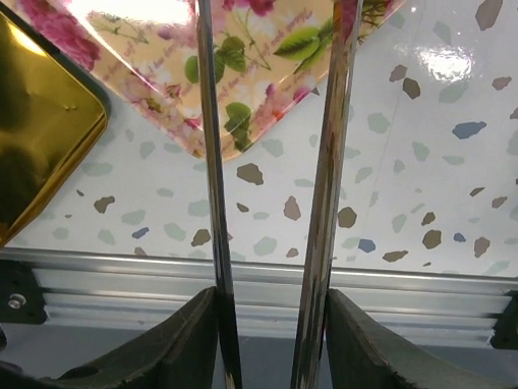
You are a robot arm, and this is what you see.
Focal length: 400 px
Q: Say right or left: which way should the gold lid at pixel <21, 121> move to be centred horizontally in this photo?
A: Right
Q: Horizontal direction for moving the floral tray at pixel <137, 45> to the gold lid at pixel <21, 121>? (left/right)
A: Left
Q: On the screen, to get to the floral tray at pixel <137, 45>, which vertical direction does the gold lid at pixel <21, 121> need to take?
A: Up
